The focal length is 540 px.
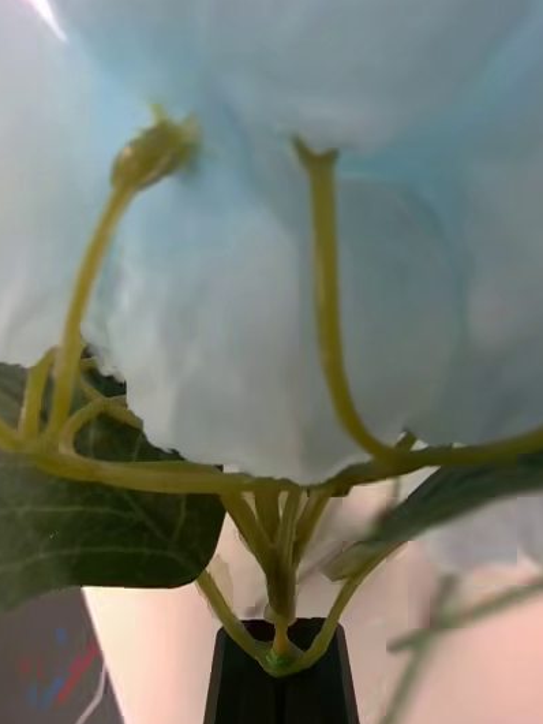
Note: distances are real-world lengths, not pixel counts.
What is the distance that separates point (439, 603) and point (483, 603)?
0.094 feet

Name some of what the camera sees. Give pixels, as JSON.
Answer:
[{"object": "stem", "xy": [279, 646]}]

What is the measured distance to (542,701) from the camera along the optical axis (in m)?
0.28

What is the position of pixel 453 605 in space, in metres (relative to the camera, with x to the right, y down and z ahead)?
(0.116, 0.155, 0.338)

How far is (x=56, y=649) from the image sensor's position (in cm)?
175.8

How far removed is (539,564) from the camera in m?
0.31

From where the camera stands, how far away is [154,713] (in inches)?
17.98

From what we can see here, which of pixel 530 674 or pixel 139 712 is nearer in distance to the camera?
pixel 530 674

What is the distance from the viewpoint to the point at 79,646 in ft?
5.53

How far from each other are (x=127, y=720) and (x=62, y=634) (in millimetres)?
1542

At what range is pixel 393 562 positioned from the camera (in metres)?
0.38

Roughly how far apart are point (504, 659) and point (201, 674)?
254mm

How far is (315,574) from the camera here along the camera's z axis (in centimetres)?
41.3

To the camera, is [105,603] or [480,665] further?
[105,603]

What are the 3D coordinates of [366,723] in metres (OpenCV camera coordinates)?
(0.061, 0.232, 0.339)

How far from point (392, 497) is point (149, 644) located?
28.1 cm

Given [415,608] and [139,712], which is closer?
[415,608]

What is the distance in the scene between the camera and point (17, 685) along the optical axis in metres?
1.80
